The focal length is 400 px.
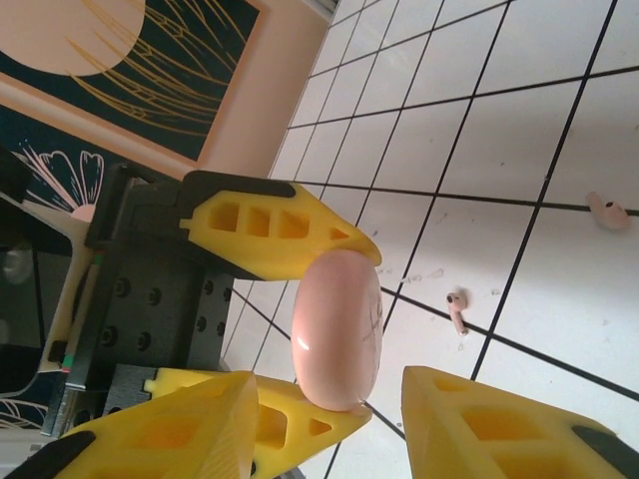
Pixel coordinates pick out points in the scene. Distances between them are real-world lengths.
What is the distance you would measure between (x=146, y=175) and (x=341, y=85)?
1.669ft

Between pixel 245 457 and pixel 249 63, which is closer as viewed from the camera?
pixel 245 457

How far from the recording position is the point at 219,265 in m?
0.157

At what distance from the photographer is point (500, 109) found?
1.112ft

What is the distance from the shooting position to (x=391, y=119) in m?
0.464

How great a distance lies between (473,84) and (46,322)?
385mm

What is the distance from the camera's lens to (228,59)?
0.719m

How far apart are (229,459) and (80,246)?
0.101m

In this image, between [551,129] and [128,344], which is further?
[551,129]

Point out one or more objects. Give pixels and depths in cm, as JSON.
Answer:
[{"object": "case", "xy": [337, 329], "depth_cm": 10.5}]

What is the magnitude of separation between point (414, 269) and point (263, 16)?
0.620m

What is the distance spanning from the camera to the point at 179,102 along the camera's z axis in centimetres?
69.1

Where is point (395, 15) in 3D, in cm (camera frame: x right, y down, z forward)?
(10.5, -31.3, 53.7)

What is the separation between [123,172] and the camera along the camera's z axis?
5.80 inches

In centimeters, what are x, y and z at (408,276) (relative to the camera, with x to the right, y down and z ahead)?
(8.2, 3.0, 36.1)

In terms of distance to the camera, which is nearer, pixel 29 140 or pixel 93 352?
pixel 93 352

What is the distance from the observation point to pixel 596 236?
24.4 cm

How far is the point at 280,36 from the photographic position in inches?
29.84
